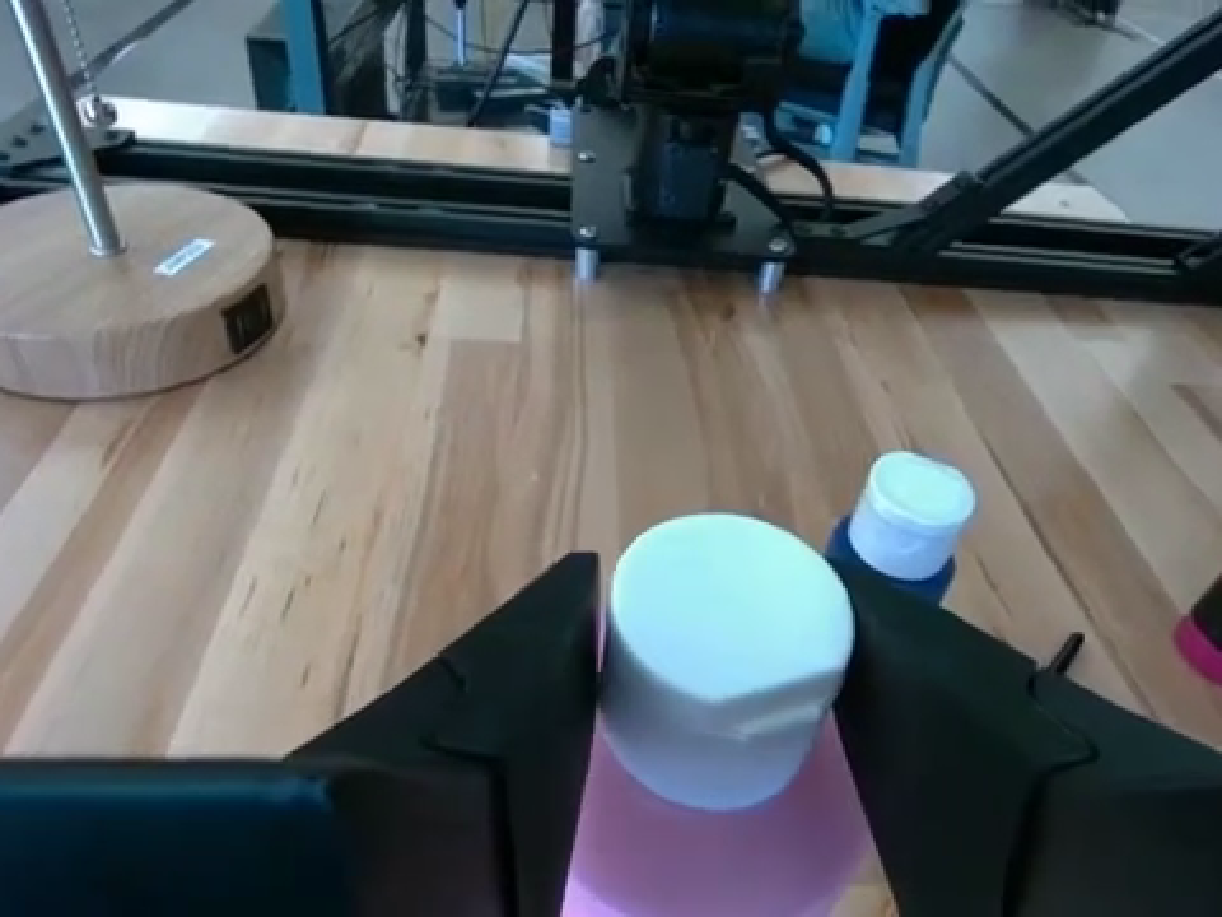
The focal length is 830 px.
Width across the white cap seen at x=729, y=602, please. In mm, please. 25 mm
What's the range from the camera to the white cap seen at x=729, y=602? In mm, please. 91 mm
